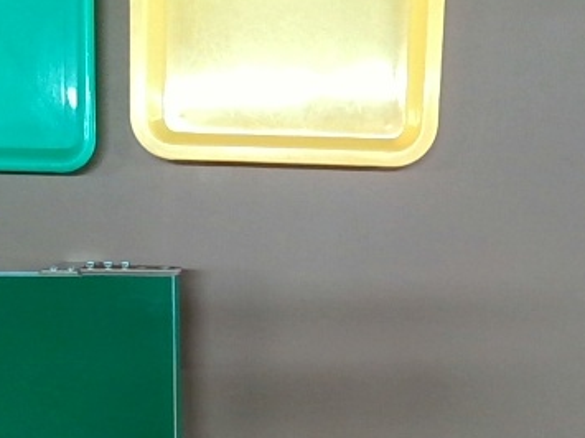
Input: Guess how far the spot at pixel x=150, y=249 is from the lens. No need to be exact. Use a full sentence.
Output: The distance between the lens and the spot at pixel x=150, y=249 is 23 inches.
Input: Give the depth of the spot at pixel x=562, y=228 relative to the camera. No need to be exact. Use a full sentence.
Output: From the viewpoint of this photo, the spot at pixel x=562, y=228 is 23 inches away.
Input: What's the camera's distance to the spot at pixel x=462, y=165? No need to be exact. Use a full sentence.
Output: The camera depth at the spot at pixel x=462, y=165 is 23 inches.
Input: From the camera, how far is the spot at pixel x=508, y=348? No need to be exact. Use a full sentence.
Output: The depth of the spot at pixel x=508, y=348 is 23 inches.
